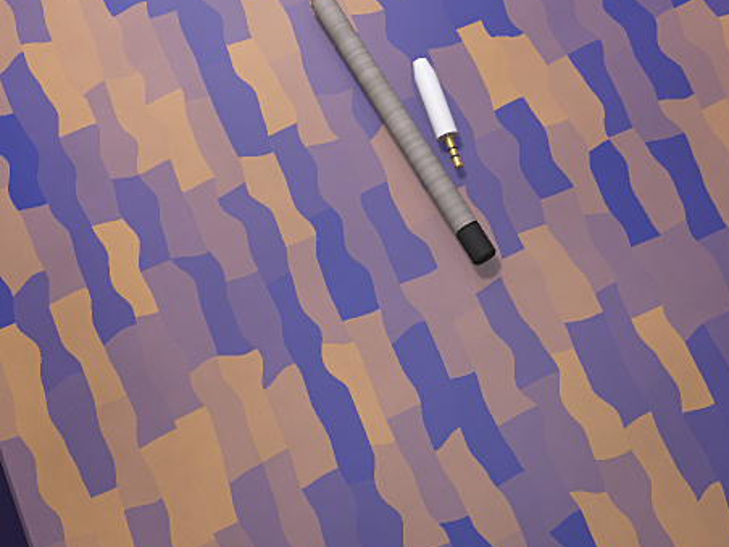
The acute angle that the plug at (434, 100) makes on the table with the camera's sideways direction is 72°.
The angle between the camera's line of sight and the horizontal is 76°.
